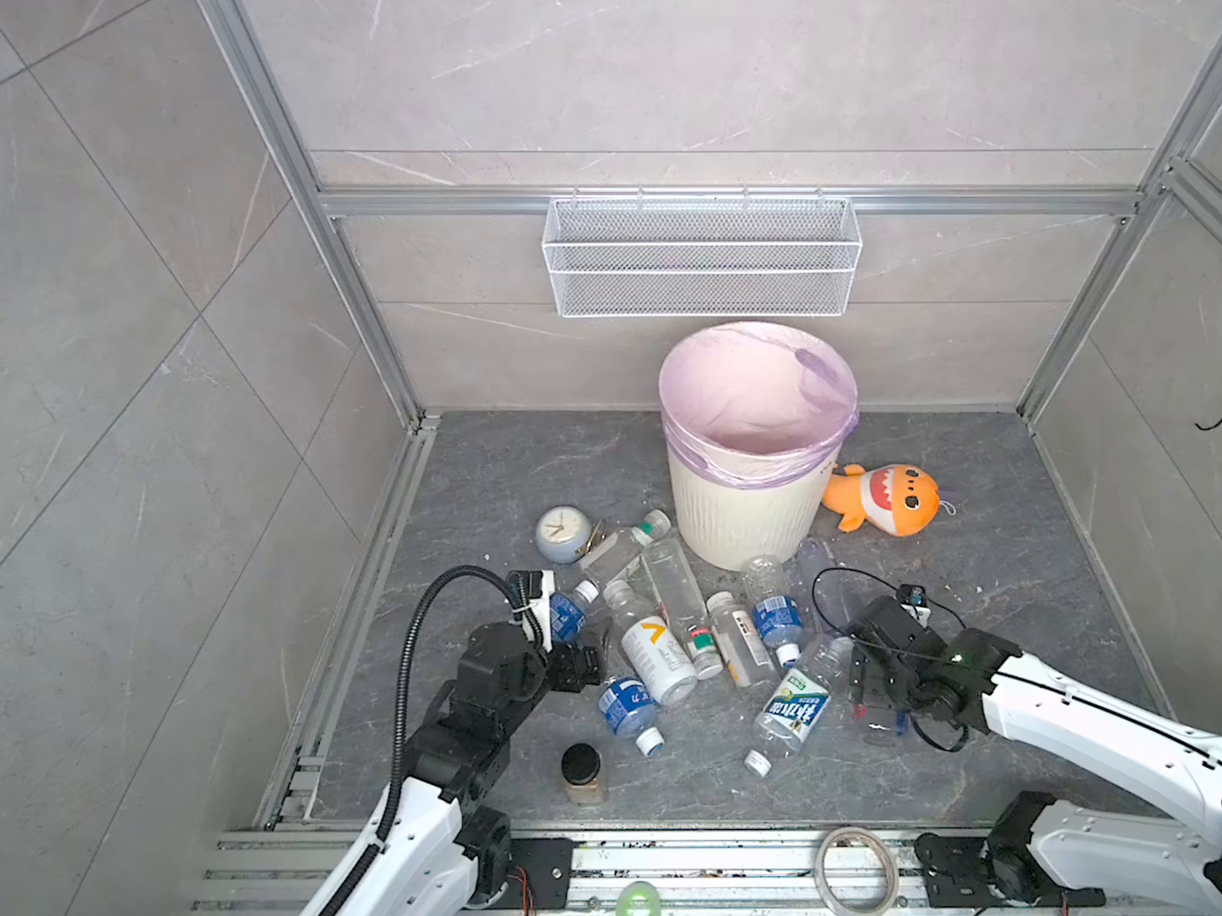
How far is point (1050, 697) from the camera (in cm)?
53.5
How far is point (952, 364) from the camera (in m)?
1.180
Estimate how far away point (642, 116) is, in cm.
85.2
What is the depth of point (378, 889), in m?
0.489
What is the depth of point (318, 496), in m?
0.986
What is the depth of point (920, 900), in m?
0.745
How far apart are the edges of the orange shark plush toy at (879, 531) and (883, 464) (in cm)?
10.7
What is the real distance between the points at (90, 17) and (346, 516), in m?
0.667
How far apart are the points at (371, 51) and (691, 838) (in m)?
1.038
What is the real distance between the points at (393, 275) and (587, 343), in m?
0.327
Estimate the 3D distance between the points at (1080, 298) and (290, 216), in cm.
120.9
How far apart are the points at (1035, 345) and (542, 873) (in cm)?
111.9
